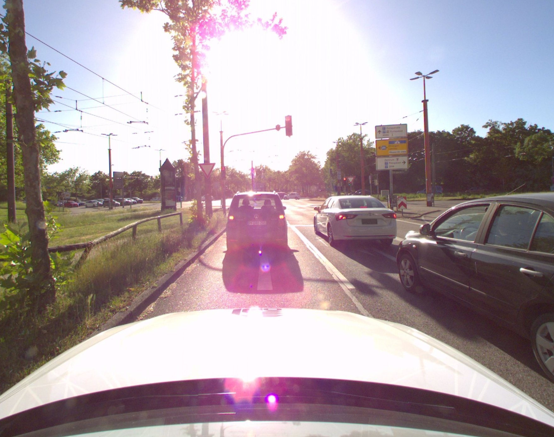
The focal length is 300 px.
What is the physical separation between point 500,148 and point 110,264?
254ft

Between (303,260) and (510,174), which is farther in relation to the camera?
(510,174)

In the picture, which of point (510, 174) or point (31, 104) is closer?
point (31, 104)

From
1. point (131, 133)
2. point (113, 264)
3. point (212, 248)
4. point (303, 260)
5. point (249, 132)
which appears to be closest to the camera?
point (113, 264)

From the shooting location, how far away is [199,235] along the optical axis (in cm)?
995

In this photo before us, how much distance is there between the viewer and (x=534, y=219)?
9.76 feet

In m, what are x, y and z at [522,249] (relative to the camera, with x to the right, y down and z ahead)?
(2.51, 0.30, 3.40)

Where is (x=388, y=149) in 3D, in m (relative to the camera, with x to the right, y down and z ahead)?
(7.98, -4.98, 22.55)

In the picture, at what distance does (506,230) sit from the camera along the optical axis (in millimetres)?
3496

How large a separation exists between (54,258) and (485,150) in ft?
253

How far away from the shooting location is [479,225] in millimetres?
3538

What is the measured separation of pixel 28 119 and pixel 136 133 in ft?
66.5

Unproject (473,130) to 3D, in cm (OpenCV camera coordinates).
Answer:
(4143, -1871, 6730)

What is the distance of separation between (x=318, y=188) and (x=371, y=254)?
68.4 metres

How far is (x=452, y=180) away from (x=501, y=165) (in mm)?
8479

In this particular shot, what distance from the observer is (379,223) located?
8.50 metres

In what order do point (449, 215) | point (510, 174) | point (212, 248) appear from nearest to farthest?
point (449, 215), point (212, 248), point (510, 174)

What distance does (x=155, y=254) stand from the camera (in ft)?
22.7

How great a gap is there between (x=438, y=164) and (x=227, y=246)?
65348 mm

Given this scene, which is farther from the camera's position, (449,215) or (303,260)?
(303,260)

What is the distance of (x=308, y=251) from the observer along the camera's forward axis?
824 centimetres

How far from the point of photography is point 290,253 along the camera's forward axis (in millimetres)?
8060

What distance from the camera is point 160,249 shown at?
6.83m
